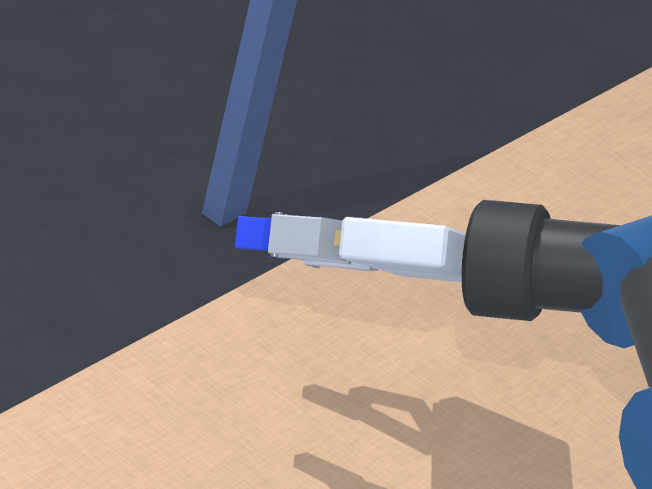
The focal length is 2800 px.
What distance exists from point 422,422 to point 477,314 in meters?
0.116

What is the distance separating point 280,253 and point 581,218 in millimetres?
371

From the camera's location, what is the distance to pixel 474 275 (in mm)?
1626

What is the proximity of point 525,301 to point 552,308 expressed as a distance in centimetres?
2.4

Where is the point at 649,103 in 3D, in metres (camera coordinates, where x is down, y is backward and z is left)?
(-0.105, -2.083, -0.241)

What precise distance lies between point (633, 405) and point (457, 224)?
0.524 m

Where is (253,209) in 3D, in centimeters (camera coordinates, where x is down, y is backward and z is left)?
(-4.2, -337.2, 8.8)

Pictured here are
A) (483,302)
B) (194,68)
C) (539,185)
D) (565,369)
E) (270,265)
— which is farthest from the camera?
(194,68)

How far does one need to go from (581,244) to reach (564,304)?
3.8cm

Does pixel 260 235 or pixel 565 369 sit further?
pixel 565 369

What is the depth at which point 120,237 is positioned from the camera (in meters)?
3.276

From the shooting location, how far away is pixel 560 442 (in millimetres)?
1752

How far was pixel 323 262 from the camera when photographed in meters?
1.711

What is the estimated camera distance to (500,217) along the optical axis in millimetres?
1632

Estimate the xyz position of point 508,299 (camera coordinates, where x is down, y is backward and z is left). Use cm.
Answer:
(3.2, -162.7, -10.6)

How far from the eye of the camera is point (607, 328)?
162.0 cm

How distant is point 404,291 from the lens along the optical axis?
1842mm

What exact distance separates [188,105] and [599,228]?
1.924 m

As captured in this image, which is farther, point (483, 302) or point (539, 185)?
point (539, 185)

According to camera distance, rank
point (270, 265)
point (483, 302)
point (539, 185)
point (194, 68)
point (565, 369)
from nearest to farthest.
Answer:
point (483, 302) → point (565, 369) → point (539, 185) → point (270, 265) → point (194, 68)

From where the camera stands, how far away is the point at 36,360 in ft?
10.080

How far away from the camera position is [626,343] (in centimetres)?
161.0

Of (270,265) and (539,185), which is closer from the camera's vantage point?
(539,185)
